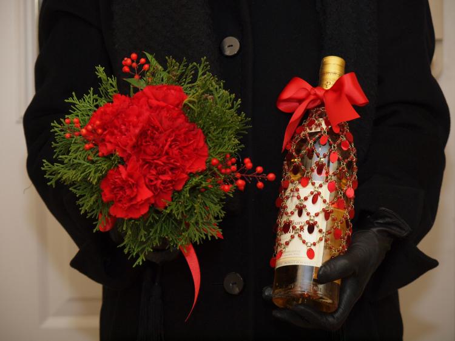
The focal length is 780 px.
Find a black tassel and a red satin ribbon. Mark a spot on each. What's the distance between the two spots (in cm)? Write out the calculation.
Black tassel: pixel (151, 307), depth ≈ 103.2 cm
Red satin ribbon: pixel (318, 96), depth ≈ 95.3 cm
Offset across the image ≈ 34.6 cm
Depth offset = 103.2 - 95.3 = 7.9 cm
Distance = sqrt(offset across the image^2 + depth offset^2) = sqrt(34.6^2 + 7.9^2) = 35.5 cm
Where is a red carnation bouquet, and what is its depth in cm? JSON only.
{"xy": [154, 155], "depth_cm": 83.7}
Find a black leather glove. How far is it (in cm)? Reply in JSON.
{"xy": [349, 270], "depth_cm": 90.0}
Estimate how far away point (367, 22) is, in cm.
105.7
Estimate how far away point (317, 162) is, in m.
0.934
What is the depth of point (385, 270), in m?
1.019
